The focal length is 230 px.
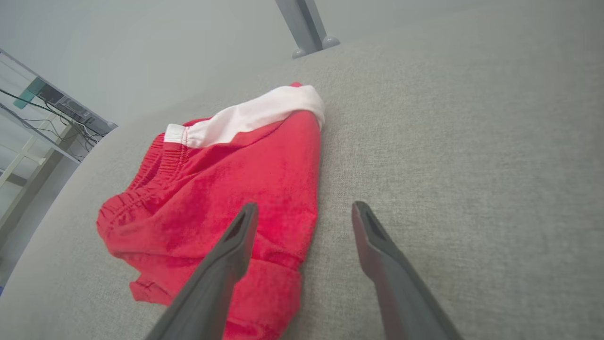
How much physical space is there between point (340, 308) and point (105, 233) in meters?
0.15

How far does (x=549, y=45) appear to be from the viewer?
0.14 m

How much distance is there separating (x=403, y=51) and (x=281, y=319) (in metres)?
0.22

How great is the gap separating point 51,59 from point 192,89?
510mm

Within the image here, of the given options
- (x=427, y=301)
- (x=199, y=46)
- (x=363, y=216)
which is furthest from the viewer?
(x=199, y=46)

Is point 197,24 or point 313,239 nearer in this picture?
point 313,239

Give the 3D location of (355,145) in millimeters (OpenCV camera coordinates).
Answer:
(37, -31, 162)

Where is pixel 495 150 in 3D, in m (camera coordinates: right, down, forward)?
(0.101, -0.020, 0.119)

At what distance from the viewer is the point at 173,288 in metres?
0.13

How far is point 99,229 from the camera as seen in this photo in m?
0.15

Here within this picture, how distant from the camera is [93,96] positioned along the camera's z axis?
0.88 meters

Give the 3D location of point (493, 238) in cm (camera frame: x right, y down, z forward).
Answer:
(8.5, 2.2, 10.2)

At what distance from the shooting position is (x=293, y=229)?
134mm

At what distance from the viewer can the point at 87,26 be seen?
602 millimetres

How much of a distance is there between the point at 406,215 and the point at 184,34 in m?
0.70

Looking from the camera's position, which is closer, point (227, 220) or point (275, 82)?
point (227, 220)

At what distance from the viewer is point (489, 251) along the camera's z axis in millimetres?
100

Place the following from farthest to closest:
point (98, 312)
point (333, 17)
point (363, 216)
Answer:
point (333, 17)
point (98, 312)
point (363, 216)

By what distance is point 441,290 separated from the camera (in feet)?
0.33

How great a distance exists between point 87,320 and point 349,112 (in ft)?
0.98

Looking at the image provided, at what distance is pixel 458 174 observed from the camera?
0.399 ft

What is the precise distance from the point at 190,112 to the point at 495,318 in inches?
14.95

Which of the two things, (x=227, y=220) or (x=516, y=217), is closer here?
(x=516, y=217)
